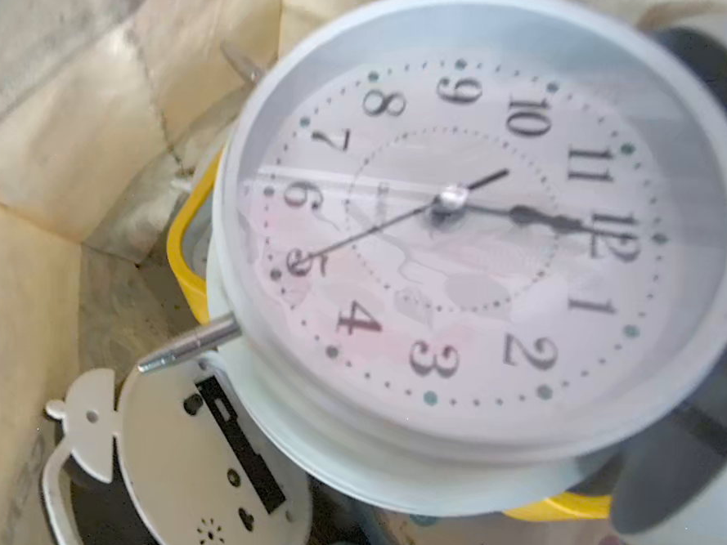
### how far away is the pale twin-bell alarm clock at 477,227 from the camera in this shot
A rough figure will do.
Around 0.13m

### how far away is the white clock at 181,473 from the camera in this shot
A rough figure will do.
Around 0.18m

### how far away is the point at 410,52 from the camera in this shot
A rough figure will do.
Around 0.14m

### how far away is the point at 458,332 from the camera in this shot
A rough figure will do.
Around 0.12m

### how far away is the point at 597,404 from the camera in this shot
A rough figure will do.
Around 0.12m

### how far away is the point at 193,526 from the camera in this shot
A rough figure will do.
Around 0.17m

